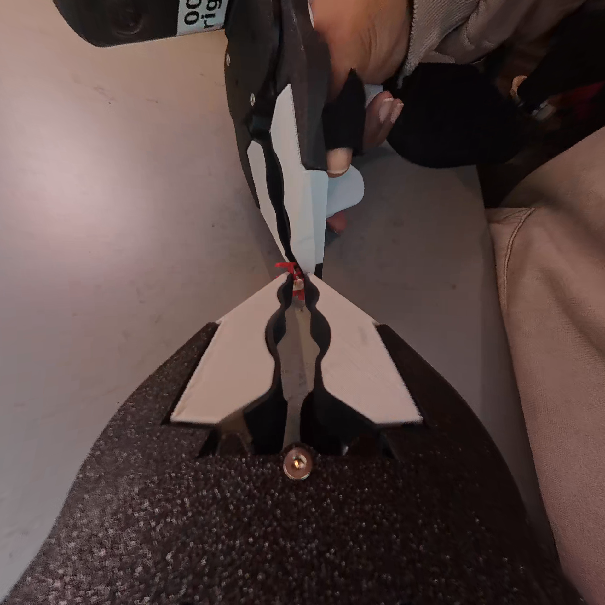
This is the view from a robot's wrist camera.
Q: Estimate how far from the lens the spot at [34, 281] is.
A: About 150 millimetres.
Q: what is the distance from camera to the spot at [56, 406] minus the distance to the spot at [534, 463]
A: About -28 millimetres.
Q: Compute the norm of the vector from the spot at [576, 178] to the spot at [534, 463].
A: About 199 millimetres.
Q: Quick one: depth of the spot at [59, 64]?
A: About 201 millimetres.
